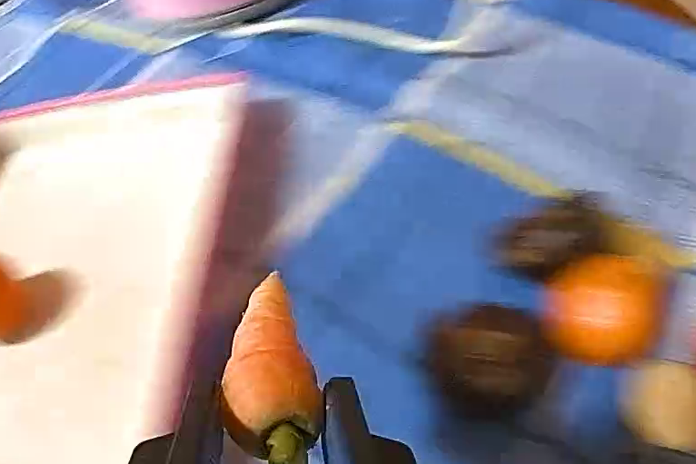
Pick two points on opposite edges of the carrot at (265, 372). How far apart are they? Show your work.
Actual size ≈ 2.0 cm
Opposite edges: (226, 363), (319, 386)
Apparent size = √((319 − 226)² + (386 − 363)²) = 96 px
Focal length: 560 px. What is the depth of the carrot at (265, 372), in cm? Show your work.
Depth = focal length × actual size ÷ apparent size = 560 × 2.0 ÷ 96 = 11.7 cm
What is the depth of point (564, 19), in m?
0.318
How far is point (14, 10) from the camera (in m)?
0.554
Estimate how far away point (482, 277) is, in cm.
21.2
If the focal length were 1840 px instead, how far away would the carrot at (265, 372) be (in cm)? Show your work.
Depth = focal length × actual size ÷ apparent size = 1840 × 2.0 ÷ 96 = 38.3 cm
